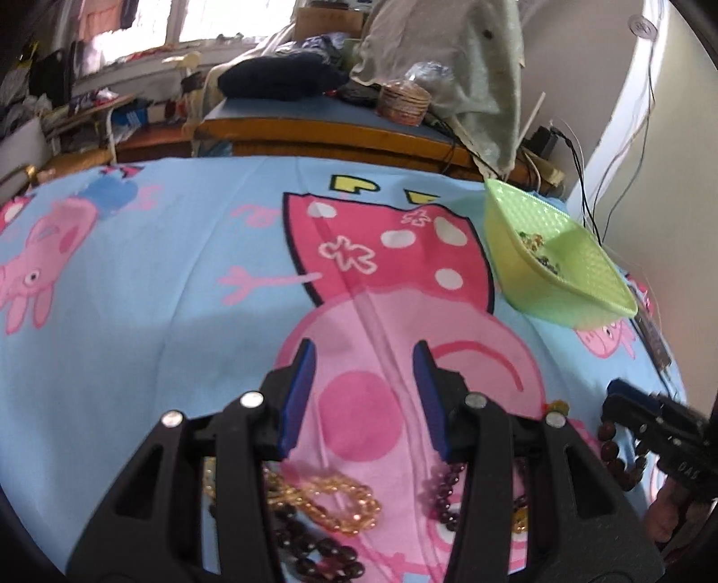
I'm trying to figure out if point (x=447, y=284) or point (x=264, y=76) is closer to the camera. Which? point (x=447, y=284)
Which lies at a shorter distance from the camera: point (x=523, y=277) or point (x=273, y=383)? point (x=273, y=383)
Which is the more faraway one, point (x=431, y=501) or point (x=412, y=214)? point (x=412, y=214)
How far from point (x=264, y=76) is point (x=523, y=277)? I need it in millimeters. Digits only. 465
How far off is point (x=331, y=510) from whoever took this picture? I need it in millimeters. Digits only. 87
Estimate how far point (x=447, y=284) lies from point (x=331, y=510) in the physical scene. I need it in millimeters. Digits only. 168
